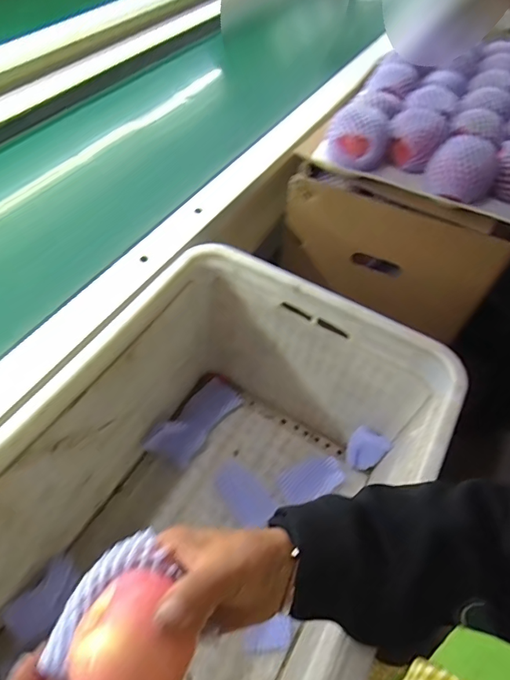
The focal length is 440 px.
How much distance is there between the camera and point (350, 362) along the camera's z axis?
554 mm

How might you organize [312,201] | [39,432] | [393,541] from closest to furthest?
[393,541], [39,432], [312,201]

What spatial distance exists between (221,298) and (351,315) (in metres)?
0.18

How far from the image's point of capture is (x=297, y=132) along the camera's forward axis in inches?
32.93

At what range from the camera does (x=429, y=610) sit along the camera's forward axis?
290mm

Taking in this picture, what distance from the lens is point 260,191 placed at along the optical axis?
699mm

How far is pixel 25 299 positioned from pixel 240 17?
1296 millimetres

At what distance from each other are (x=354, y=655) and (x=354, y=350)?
31.1 centimetres

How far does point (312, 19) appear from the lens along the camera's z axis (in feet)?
4.63

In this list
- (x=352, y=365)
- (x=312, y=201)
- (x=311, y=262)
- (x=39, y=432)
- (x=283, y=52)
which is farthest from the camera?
(x=283, y=52)

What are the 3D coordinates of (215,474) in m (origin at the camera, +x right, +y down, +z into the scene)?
(-0.059, 0.202, 0.662)

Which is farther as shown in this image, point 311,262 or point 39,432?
point 311,262

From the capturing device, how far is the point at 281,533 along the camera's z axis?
29.4 cm

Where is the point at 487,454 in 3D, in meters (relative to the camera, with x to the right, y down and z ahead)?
(0.786, 0.387, 1.498)

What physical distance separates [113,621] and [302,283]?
1.254 feet

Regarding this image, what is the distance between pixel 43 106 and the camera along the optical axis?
31.60 inches

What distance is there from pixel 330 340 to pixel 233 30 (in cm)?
152.8

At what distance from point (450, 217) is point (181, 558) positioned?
0.50 meters

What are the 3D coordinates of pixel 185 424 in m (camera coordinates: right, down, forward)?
(-0.105, 0.129, 0.673)

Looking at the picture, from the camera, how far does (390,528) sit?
298mm

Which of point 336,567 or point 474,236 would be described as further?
point 474,236

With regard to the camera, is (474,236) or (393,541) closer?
(393,541)

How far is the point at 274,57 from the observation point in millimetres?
1580
